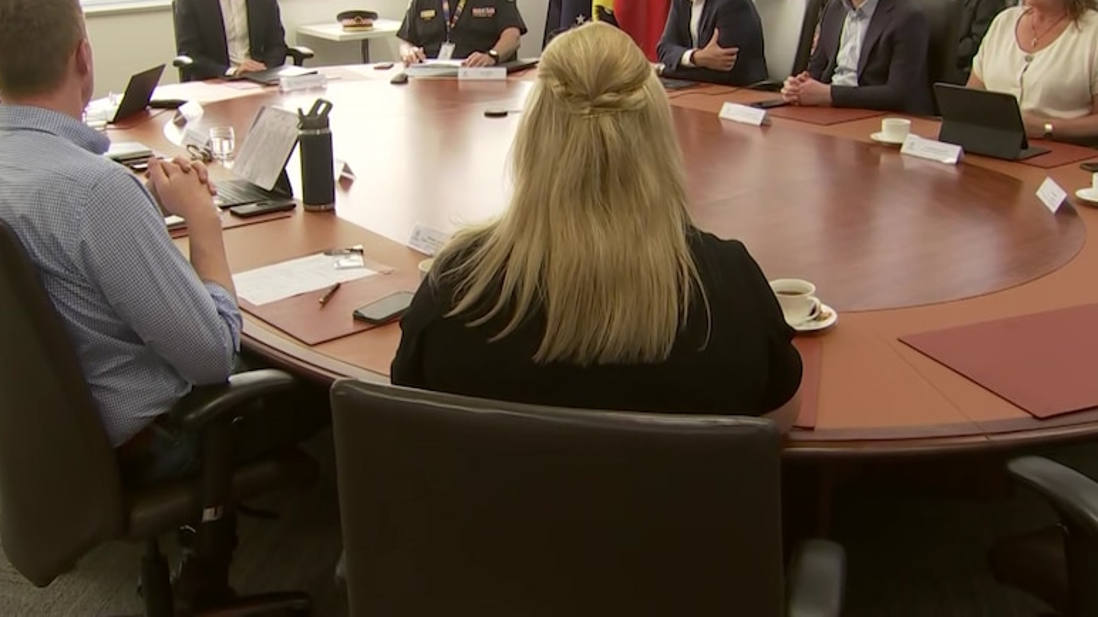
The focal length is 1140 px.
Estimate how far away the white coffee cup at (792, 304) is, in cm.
189.1
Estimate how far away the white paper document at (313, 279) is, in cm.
224.6
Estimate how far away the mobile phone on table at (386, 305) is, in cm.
201.2
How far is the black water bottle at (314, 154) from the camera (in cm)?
275.0
